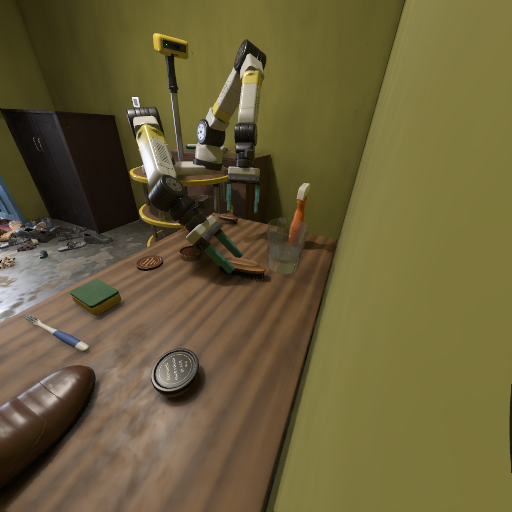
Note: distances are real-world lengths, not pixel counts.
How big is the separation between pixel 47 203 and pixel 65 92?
1293mm

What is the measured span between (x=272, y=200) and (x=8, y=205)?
2.892 m

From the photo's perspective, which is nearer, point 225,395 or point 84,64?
point 225,395

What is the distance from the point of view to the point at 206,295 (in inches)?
22.18

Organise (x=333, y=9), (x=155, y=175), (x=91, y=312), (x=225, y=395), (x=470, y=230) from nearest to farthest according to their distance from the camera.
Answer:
(x=470, y=230) → (x=225, y=395) → (x=91, y=312) → (x=155, y=175) → (x=333, y=9)

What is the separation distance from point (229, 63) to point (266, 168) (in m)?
0.802

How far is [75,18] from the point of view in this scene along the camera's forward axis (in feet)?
6.452

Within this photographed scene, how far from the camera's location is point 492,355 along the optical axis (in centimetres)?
1.4

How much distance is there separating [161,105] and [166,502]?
2.574m

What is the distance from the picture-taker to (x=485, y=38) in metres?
0.028

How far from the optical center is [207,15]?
1543 millimetres

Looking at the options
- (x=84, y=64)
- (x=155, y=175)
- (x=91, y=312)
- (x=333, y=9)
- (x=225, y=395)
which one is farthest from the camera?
(x=84, y=64)

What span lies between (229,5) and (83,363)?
7.238 ft

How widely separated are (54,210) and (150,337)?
328.9 cm

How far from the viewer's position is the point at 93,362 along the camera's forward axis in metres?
0.393

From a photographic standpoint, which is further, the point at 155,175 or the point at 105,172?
the point at 105,172

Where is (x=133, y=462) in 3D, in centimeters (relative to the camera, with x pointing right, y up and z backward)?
(-16.2, -27.3, -28.1)

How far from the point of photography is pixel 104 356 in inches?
15.92

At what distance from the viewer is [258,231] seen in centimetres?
92.8

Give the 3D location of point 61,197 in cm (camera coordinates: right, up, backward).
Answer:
(-224.6, 67.5, -245.8)

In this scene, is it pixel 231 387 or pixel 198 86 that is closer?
pixel 231 387

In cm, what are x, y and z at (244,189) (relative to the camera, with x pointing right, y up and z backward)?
(-8.5, 48.9, -156.6)

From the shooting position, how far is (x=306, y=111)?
5.119 feet
